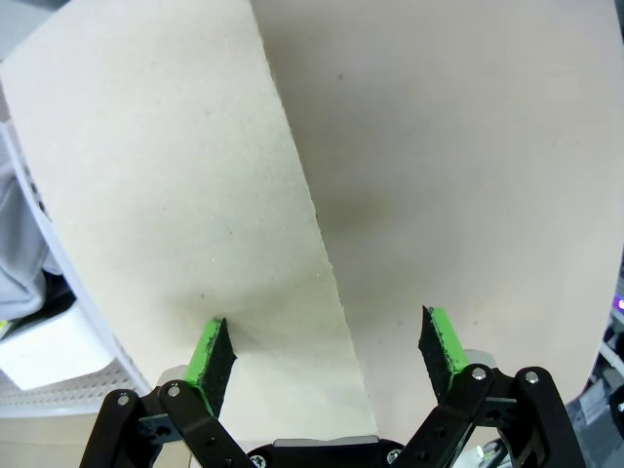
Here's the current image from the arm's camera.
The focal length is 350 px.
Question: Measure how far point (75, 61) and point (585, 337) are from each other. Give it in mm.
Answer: 540

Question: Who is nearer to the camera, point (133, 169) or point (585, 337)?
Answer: point (133, 169)

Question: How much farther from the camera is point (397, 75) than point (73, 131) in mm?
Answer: 117

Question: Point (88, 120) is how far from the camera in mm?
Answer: 105

